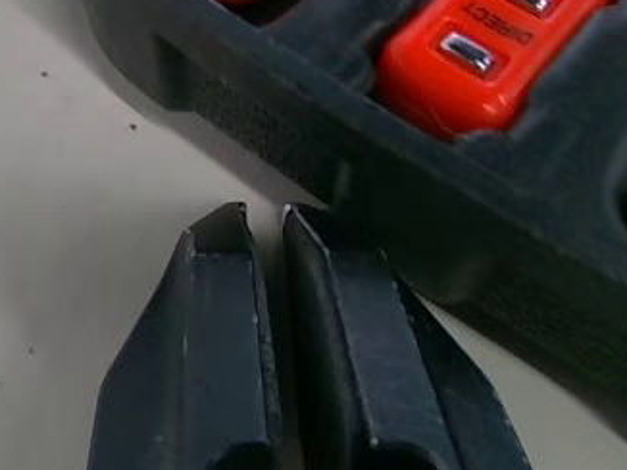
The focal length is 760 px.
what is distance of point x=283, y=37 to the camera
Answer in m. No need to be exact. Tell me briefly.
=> It's 0.10 m away.
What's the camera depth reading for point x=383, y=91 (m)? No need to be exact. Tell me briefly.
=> I'd say 0.10 m.
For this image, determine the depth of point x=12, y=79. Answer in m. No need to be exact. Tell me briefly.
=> Somewhere near 0.11 m.
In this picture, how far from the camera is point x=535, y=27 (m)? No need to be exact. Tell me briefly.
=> The camera is 0.10 m from point x=535, y=27.
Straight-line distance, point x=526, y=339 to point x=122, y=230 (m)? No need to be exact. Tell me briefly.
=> I get 0.05 m.
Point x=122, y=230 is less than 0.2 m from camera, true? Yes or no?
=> yes
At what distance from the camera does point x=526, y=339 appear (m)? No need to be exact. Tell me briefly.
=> Approximately 0.10 m.
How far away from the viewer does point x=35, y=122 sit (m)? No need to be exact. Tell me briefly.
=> It's roughly 0.11 m from the lens.
